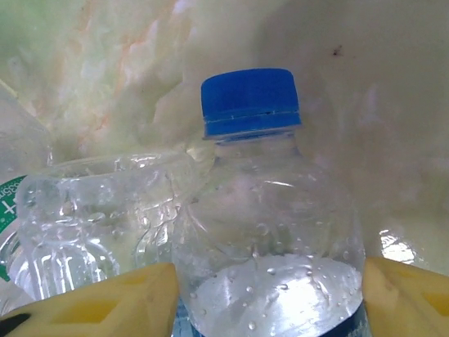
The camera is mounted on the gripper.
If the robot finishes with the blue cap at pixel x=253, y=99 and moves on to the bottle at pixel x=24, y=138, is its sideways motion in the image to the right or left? left
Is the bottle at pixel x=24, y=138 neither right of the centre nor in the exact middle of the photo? yes
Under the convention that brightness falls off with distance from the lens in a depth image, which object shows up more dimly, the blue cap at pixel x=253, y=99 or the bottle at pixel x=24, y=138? the bottle
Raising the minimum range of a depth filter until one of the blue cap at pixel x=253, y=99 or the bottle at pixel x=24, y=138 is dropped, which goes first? the blue cap
